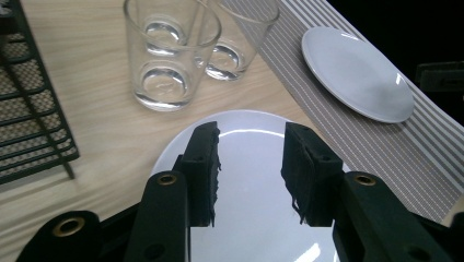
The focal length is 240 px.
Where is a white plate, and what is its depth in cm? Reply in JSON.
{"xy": [354, 70], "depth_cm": 38.9}
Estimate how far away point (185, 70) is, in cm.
18.6
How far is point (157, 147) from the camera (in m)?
0.209
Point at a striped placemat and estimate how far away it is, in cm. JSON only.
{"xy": [409, 152], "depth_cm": 32.7}
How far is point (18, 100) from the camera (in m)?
0.190
